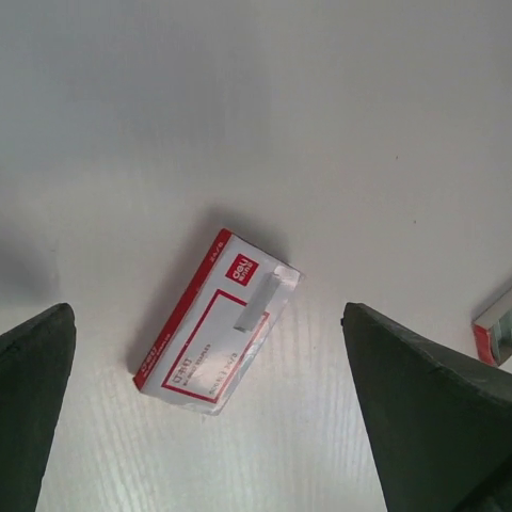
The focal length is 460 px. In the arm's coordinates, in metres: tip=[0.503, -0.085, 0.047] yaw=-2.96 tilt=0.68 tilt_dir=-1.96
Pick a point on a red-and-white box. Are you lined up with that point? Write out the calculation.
Red-and-white box: at (243, 283)
Where the gripper would land, going straight down: (181, 286)
Gap right in the picture ≈ 0.023 m
Gap up in the picture ≈ 0.001 m
Picture right, in the arm's axes = (cos(yaw), sin(yaw)) = (cos(-2.96), sin(-2.96)) = (-0.984, -0.181)
Picture up, in the arm's axes = (-sin(yaw), cos(yaw)) = (0.181, -0.984)
Move = gap right × picture right + gap up × picture up = 0.023 × (-0.984, -0.181) + 0.001 × (0.181, -0.984) = (-0.022, -0.005) m
Target = tip + move = (0.503, -0.085) + (-0.022, -0.005) = (0.481, -0.090) m
Distance to move = √((-0.022)² + (-0.005)²) = 0.023 m
Lined up (within 0.02 m)? 0.023 ≥ 0.02, so no
